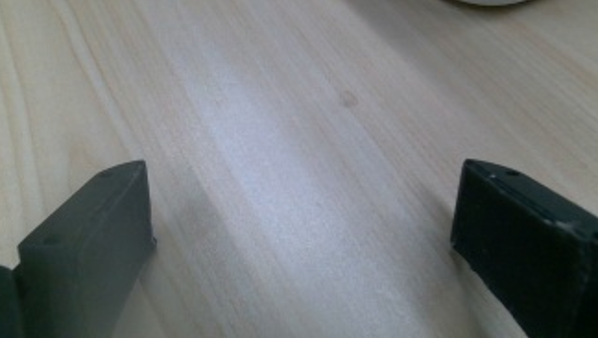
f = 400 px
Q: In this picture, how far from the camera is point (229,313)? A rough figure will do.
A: ~9 centimetres.
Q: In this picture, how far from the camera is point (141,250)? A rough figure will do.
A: ~8 centimetres.
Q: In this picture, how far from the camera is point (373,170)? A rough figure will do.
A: ~11 centimetres.
